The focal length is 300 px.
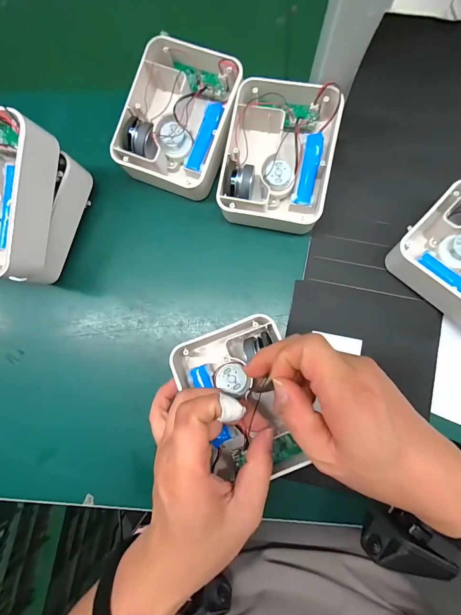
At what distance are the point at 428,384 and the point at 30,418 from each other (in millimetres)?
411

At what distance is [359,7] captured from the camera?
22.2cm

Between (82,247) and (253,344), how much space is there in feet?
0.726

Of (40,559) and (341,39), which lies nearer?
(341,39)

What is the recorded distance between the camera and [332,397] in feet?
0.570

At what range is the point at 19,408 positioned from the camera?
1.062ft

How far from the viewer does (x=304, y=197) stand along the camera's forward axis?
0.288 metres

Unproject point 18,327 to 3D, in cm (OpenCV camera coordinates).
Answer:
(-22.8, 2.1, 32.4)

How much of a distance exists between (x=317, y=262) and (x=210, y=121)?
0.572 ft

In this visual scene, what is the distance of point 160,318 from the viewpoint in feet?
1.031

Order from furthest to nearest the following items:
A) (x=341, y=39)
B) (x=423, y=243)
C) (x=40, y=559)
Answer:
(x=40, y=559) > (x=423, y=243) > (x=341, y=39)

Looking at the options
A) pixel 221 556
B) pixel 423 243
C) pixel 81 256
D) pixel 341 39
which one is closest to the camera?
pixel 221 556

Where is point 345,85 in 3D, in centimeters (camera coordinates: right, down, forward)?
(10.2, -19.8, 27.0)

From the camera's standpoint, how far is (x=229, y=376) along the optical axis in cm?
26.1

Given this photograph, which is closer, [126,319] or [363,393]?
[363,393]

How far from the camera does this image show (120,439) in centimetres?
34.8

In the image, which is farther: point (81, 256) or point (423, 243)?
point (81, 256)

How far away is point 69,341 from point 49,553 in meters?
0.533

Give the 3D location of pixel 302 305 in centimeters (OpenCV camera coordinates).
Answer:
(7.4, -0.2, 30.7)

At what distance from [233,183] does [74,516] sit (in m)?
0.787

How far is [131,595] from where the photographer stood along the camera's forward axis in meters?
0.204

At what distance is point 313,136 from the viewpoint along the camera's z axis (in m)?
0.288
